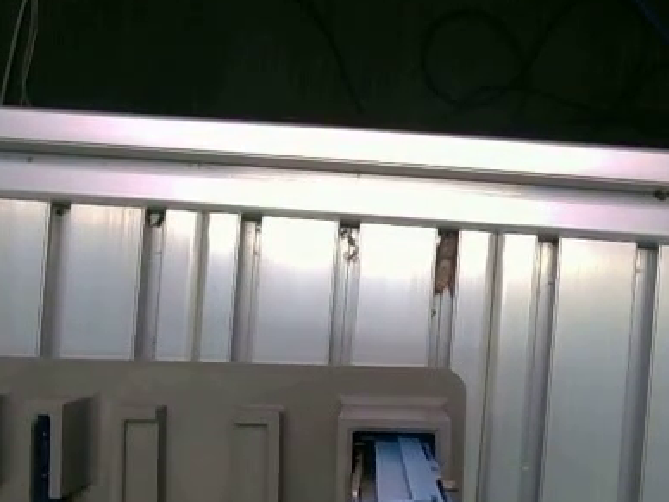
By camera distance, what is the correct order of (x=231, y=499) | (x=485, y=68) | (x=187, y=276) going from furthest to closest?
1. (x=485, y=68)
2. (x=187, y=276)
3. (x=231, y=499)

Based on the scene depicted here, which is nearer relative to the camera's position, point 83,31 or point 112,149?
point 112,149

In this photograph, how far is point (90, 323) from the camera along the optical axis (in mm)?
284

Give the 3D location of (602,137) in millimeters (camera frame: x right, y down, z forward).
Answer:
(435, -184, 1109)

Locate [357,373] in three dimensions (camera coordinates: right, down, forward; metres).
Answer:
(0.009, 0.048, 0.265)

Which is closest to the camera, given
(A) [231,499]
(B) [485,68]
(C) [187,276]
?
(A) [231,499]

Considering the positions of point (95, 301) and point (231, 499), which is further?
point (95, 301)

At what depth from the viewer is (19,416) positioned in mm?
272

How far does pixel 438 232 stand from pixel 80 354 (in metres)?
0.155

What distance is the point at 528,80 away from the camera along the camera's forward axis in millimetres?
1125

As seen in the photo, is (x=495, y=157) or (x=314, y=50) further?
(x=314, y=50)

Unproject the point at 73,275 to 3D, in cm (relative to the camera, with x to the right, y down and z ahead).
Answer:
(-10.8, 1.0, 28.7)

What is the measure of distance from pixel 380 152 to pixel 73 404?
0.154 metres

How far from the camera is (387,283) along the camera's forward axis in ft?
0.910

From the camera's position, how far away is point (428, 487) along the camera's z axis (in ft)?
0.552

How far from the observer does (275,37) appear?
1167 mm

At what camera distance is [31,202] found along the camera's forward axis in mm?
291

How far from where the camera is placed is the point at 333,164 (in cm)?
28.4

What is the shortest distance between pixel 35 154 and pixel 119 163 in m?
0.036

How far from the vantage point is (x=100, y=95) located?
1.184 m

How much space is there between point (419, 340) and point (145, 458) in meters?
0.117

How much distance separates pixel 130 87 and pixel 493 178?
40.08 inches

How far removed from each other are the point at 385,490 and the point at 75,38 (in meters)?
1.198
